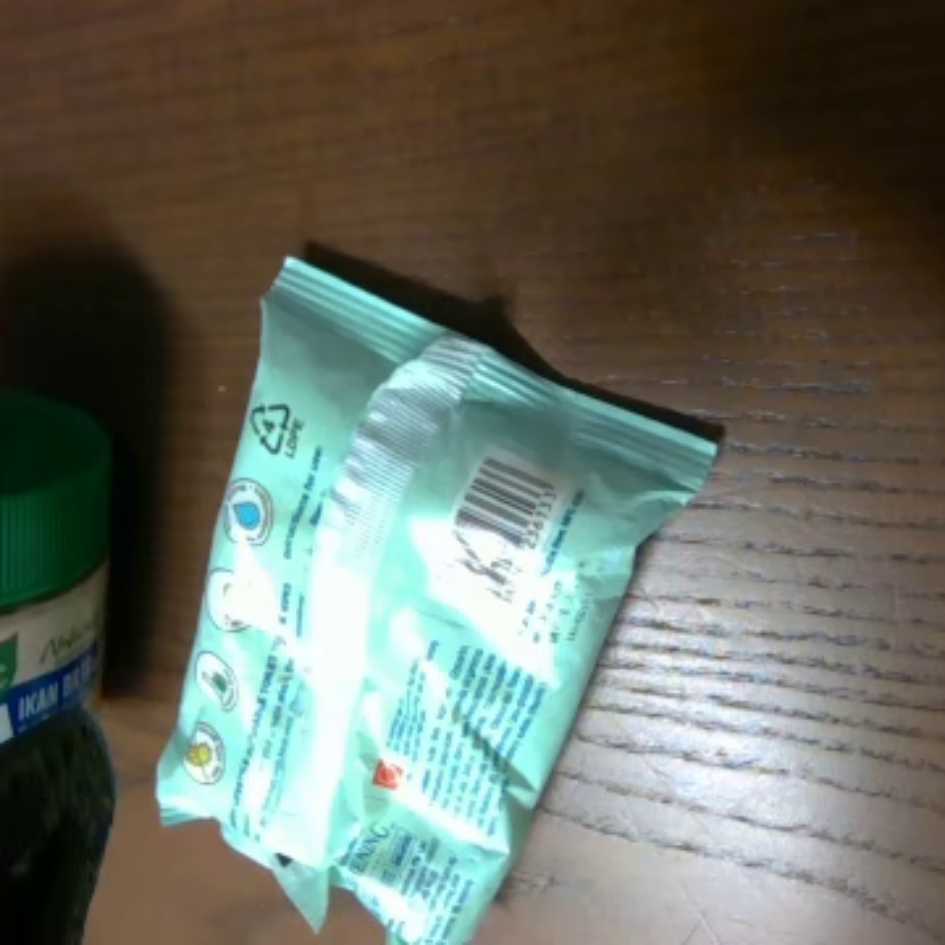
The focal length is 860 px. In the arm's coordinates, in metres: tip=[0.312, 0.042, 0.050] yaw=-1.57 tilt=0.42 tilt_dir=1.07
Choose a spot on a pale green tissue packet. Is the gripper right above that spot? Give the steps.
Pale green tissue packet: at (447, 497)
Spot straight below the gripper: (655, 592)
Offset right in the picture ≈ -0.031 m
Offset up in the picture ≈ 0.019 m
Picture right, in the arm's axes = (cos(yaw), sin(yaw)) = (cos(-1.57), sin(-1.57)) = (0.001, -1.000)
Picture up, in the arm's axes = (-sin(yaw), cos(yaw)) = (1.000, 0.001)
Move = offset right * picture right + offset up * picture up = -0.031 * (0.001, -1.000) + 0.019 * (1.000, 0.001) = (0.019, 0.031) m
New position = tip + move = (0.312, 0.042) + (0.019, 0.031) = (0.331, 0.073) m
Distance to move = sqrt(0.019^2 + 0.031^2) = 0.036 m
Lined up (within 0.02 m)? 0.036 >= 0.02, so no
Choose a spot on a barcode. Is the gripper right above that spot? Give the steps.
Barcode: at (507, 507)
Spot straight below the gripper: (655, 592)
Offset right in the picture ≈ -0.021 m
Offset up in the picture ≈ 0.018 m
Picture right, in the arm's axes = (cos(yaw), sin(yaw)) = (cos(-1.57), sin(-1.57)) = (0.001, -1.000)
Picture up, in the arm's axes = (-sin(yaw), cos(yaw)) = (1.000, 0.001)
Move = offset right * picture right + offset up * picture up = -0.021 * (0.001, -1.000) + 0.018 * (1.000, 0.001) = (0.018, 0.021) m
New position = tip + move = (0.312, 0.042) + (0.018, 0.021) = (0.330, 0.063) m
Distance to move = sqrt(0.018^2 + 0.021^2) = 0.028 m
Lined up (within 0.02 m)? 0.028 >= 0.02, so no
